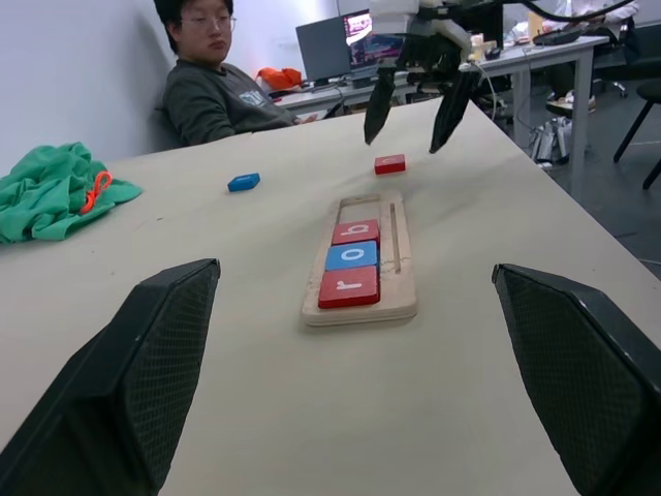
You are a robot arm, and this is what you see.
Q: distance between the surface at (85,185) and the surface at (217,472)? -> Around 0.487 m, point to point.
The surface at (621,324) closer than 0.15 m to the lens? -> yes
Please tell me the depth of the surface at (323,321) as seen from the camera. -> Estimated at 0.204 m.
